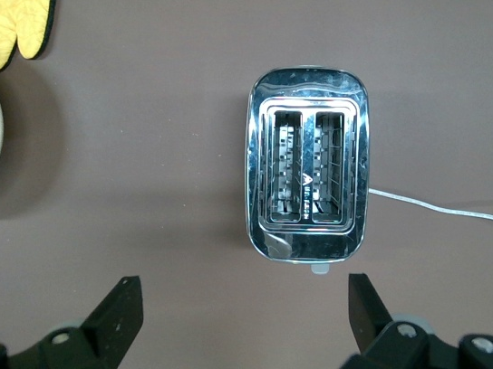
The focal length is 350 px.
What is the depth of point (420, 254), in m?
0.615
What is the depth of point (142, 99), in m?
0.624
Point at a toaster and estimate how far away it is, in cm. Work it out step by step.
Position in the image: (308, 161)
Endpoints: (307, 67), (307, 263)
Apparent span = 263 - 67 = 196 px
Physical span ≈ 24.6 cm
Distance from the camera = focal length * physical span / apparent span = 350 * 24.6 / 196 = 43.9 cm
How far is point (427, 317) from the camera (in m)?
0.619
